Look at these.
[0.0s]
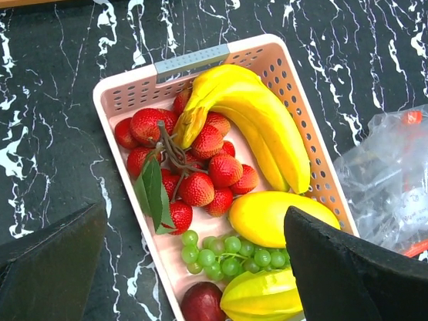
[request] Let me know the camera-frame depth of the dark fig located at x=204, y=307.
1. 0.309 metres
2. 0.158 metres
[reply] 1
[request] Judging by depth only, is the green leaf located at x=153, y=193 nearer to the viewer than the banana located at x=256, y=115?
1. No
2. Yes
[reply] 2
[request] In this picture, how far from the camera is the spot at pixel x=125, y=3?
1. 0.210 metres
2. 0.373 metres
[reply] 2
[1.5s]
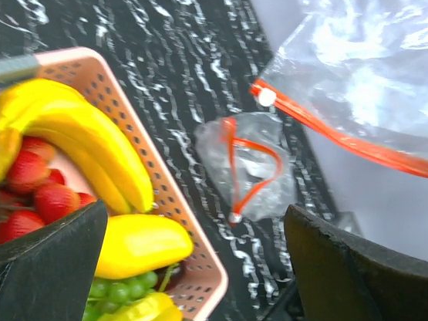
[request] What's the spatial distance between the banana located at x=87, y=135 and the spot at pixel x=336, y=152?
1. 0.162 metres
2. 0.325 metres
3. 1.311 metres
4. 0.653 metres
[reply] 4
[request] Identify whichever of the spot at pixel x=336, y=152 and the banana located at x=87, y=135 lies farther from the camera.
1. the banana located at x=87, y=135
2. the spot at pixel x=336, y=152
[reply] 2
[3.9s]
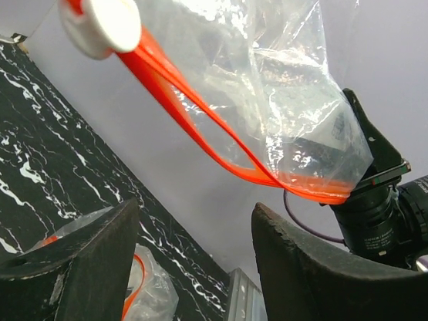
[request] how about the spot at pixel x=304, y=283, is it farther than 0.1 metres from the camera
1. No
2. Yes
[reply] 1
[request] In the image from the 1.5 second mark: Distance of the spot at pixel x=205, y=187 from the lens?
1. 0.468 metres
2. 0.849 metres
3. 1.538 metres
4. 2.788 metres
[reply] 1
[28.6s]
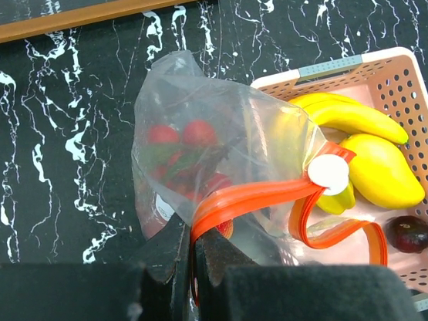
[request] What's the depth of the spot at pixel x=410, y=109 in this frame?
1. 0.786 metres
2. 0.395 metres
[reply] 2
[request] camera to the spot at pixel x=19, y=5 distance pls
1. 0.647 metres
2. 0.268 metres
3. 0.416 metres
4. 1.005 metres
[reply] 3
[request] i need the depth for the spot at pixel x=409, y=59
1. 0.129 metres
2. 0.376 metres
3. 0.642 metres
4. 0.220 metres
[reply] 2
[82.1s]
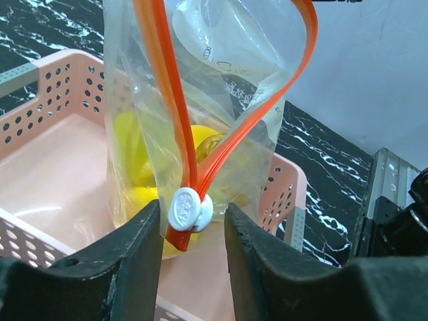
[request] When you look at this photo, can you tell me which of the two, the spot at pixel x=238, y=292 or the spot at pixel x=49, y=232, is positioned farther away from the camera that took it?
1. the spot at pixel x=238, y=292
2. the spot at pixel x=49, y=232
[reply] 2
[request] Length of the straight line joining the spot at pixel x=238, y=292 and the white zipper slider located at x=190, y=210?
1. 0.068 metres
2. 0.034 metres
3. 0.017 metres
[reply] 2
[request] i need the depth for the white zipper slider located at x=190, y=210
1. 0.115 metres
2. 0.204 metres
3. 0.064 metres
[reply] 1
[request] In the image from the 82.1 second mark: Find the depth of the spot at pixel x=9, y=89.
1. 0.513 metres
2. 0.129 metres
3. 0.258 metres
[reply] 3
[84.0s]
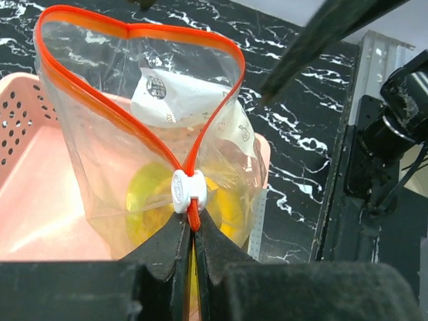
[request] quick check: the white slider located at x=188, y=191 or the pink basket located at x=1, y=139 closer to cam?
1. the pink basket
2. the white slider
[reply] 2
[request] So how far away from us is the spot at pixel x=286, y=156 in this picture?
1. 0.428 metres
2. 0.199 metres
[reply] 1
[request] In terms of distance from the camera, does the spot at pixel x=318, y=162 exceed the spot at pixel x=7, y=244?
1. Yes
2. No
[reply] 1
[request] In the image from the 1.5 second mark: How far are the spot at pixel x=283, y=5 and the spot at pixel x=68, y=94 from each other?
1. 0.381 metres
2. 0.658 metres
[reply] 2
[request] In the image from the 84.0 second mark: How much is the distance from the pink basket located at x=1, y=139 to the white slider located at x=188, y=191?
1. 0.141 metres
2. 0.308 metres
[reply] 2
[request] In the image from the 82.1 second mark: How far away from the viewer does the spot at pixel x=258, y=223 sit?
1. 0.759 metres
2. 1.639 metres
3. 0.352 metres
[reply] 3
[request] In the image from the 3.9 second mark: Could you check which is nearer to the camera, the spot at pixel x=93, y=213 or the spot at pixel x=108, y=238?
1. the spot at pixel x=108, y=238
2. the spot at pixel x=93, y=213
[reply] 1
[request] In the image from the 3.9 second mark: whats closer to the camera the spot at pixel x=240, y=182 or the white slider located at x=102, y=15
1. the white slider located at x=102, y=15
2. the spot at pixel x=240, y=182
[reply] 1
